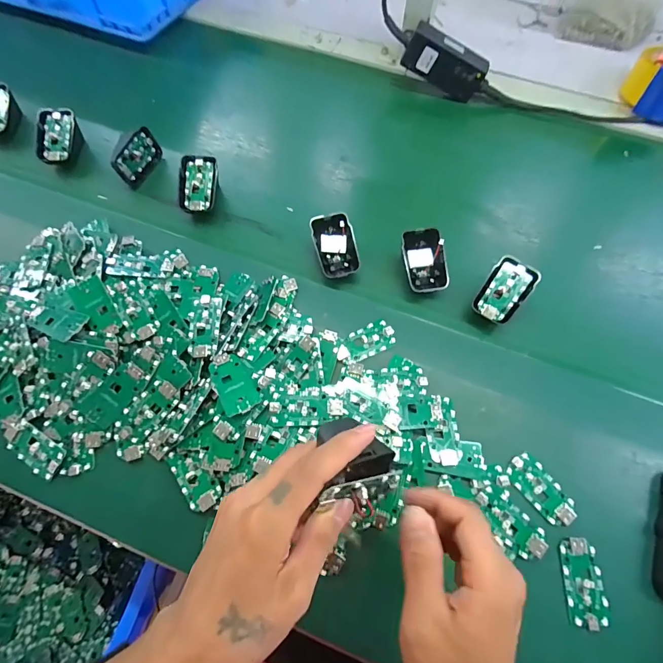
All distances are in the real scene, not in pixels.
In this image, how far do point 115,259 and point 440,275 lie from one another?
1.134 feet

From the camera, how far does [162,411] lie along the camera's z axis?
13.96 inches

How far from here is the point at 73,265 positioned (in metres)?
0.41

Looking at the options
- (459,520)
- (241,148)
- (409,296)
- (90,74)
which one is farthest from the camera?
(90,74)

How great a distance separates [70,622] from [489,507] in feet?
2.14

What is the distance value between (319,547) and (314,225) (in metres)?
0.31

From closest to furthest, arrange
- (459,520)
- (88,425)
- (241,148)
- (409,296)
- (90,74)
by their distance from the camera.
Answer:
(459,520) < (88,425) < (409,296) < (241,148) < (90,74)

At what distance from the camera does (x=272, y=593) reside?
19.6cm

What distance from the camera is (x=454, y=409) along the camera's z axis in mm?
370

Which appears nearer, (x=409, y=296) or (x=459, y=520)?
(x=459, y=520)

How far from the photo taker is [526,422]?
372 mm

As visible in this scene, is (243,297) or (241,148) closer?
(243,297)

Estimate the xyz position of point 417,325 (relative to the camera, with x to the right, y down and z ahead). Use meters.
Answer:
(0.092, -0.006, 0.411)

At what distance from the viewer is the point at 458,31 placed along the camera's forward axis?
2.084 feet

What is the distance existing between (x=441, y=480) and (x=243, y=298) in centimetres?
25.9

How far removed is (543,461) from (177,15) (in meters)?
0.83

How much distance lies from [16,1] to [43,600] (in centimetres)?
95.7

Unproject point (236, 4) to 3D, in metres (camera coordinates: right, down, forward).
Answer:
(-0.166, -0.575, 0.671)

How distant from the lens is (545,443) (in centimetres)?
36.5

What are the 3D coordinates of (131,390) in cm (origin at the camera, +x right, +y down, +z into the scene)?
(-18.5, 5.4, 35.4)

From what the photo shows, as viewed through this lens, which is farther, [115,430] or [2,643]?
[2,643]

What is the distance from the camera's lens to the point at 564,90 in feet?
1.96

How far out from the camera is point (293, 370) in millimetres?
368
